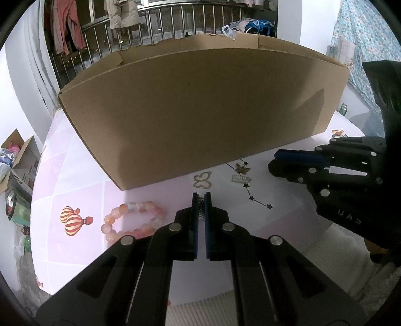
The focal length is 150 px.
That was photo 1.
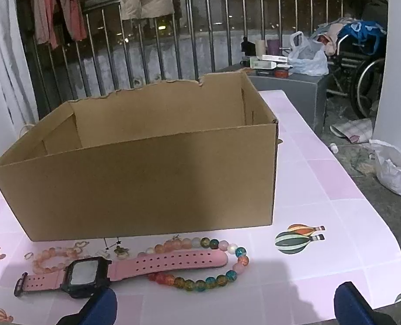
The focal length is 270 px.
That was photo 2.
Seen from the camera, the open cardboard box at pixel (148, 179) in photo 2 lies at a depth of 23 cm.
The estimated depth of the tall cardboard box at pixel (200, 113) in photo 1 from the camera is 10 cm.
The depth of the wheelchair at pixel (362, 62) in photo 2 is 135 cm.
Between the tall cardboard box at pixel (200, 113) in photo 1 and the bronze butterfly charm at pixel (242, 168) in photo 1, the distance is 8 cm.
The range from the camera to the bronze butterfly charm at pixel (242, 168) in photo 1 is 15 cm.
